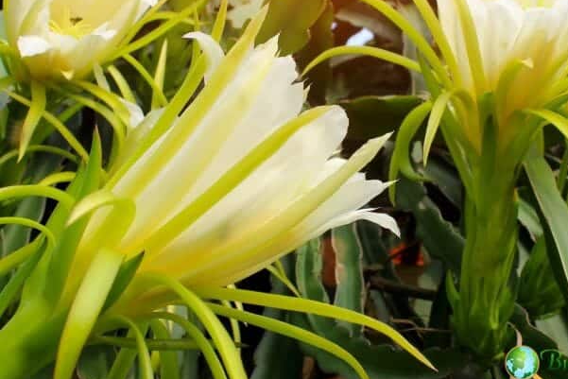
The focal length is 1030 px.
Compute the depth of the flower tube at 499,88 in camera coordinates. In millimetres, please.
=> about 650 millimetres
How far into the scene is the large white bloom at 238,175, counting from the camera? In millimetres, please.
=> about 497 millimetres
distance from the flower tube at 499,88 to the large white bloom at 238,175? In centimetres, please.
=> about 22.0 centimetres
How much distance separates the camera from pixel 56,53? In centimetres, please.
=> about 67.7 centimetres
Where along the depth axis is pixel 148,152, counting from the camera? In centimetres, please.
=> about 51.6 centimetres
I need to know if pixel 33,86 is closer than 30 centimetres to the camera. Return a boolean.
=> false
